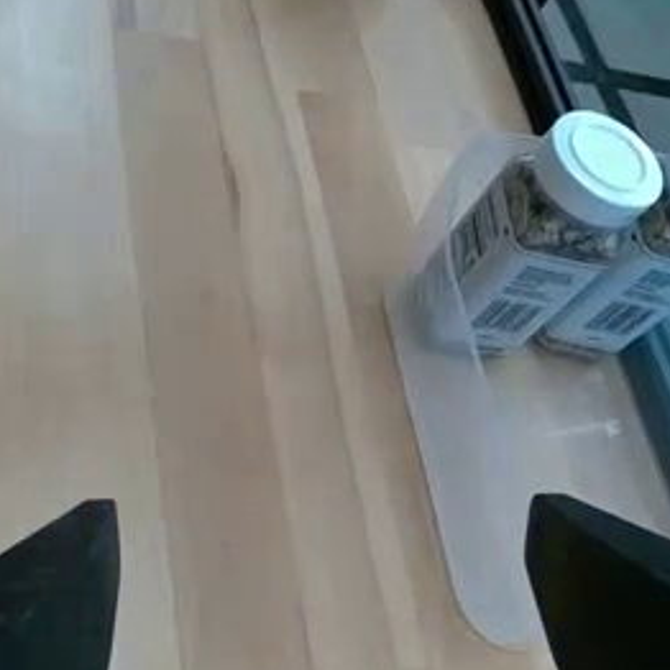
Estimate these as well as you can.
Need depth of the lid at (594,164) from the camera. 28.6 centimeters
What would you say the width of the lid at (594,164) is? 4.2 centimeters
